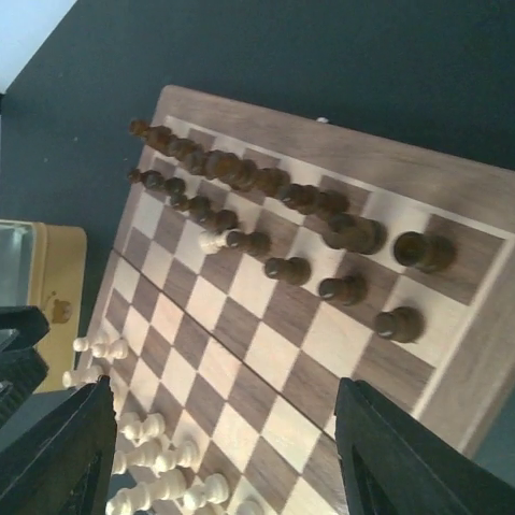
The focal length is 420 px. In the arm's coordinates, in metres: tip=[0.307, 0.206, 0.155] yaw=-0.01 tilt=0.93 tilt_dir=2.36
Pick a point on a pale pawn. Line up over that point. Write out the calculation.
Pale pawn: at (213, 492)
Spot straight below the gripper: (421, 362)
Error right in the picture ≈ -0.120 m
Error up in the picture ≈ -0.083 m
Picture right, in the arm's axes = (cos(yaw), sin(yaw)) = (cos(-0.01), sin(-0.01)) = (1.000, -0.010)
Picture up, in the arm's axes = (-sin(yaw), cos(yaw)) = (0.010, 1.000)
Move = error right * picture right + error up * picture up = -0.120 * (1.000, -0.010) + (-0.083) * (0.010, 1.000) = (-0.121, -0.082) m
Goal = tip + move = (0.307, 0.206) + (-0.121, -0.082) = (0.186, 0.124) m
Length of the move = sqrt((-0.121)^2 + (-0.082)^2) = 0.146 m
Lined up already (within 0.02 m)? 0.146 >= 0.02, so no
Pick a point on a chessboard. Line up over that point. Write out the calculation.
Chessboard: at (240, 354)
Spot straight below the gripper: (421, 362)
Error right in the picture ≈ -0.105 m
Error up in the picture ≈ -0.002 m
Picture right, in the arm's axes = (cos(yaw), sin(yaw)) = (cos(-0.01), sin(-0.01)) = (1.000, -0.010)
Picture up, in the arm's axes = (-sin(yaw), cos(yaw)) = (0.010, 1.000)
Move = error right * picture right + error up * picture up = -0.105 * (1.000, -0.010) + (-0.002) * (0.010, 1.000) = (-0.105, -0.001) m
Goal = tip + move = (0.307, 0.206) + (-0.105, -0.001) = (0.202, 0.205) m
Length of the move = sqrt((-0.105)^2 + (-0.001)^2) = 0.105 m
Lined up already (within 0.02 m)? 0.105 >= 0.02, so no
